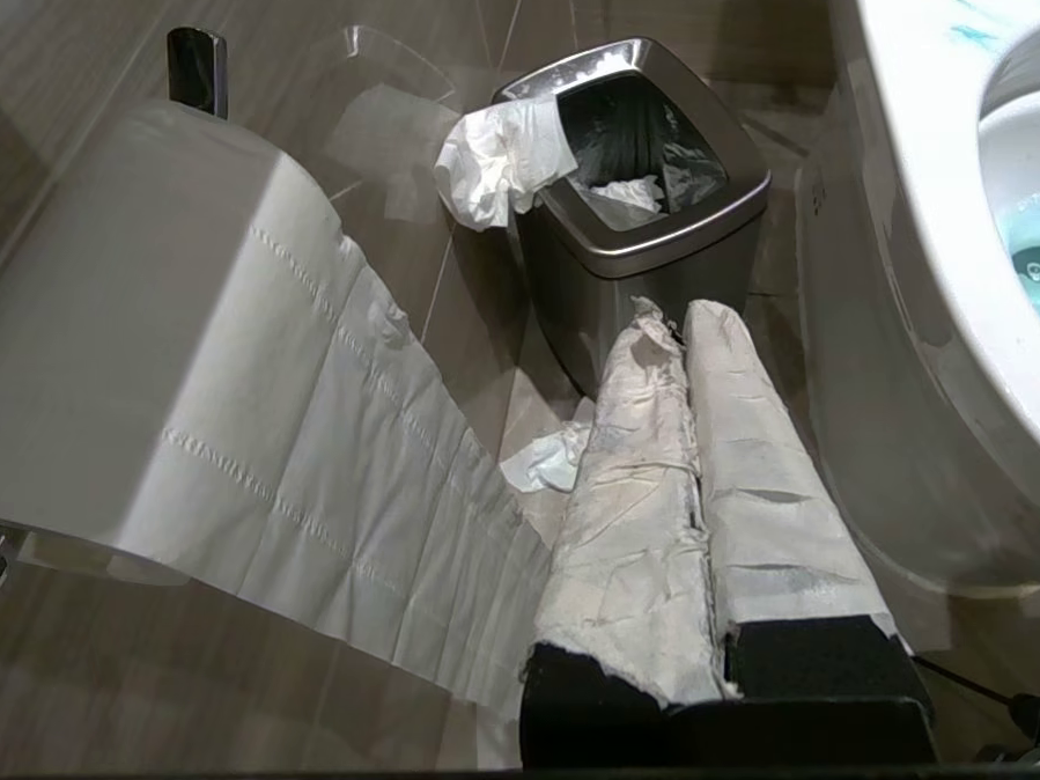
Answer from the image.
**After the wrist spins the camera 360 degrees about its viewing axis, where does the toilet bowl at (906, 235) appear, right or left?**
Right.

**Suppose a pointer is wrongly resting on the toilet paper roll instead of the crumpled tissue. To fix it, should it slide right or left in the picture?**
Right.

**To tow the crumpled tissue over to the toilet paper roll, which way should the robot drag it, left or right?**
Left.

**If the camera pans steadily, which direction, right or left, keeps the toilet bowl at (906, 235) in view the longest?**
Right.

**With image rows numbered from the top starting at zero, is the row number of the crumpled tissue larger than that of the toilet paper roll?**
No.

